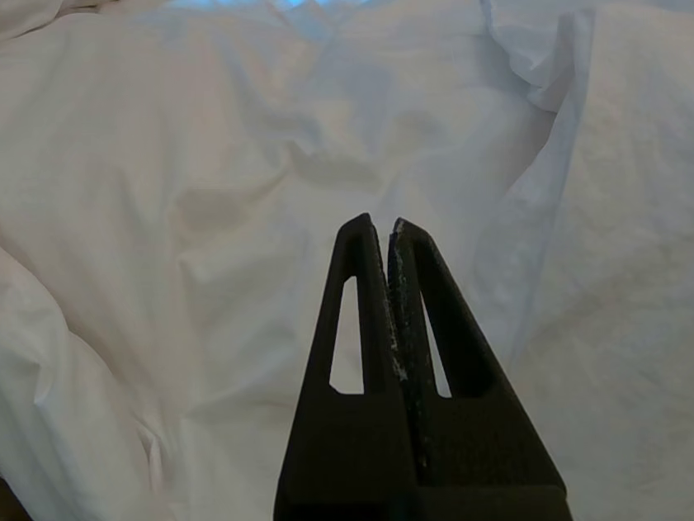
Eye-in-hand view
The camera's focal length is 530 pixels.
- Please report the distance between the lens and pixel (261, 95). No need to be exact.
- 14 inches.
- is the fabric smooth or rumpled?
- the fabric is rumpled, with folds and creases across it.
- Can you see whether the spot near (148, 207) or pixel (243, 13) is farther from the camera?
- Pixel (243, 13).
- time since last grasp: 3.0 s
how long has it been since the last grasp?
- 3.0 seconds
- Check whether pixel (15, 52) lies at a greater depth than pixel (94, 442).
- Yes.
- Which lies at a shorter distance from the camera: pixel (46, 502) or pixel (140, 171)?
- Pixel (46, 502).
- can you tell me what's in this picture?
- a black two-fingered gripper is held over a spread of creased white fabric that looks like bedding.
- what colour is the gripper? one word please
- black
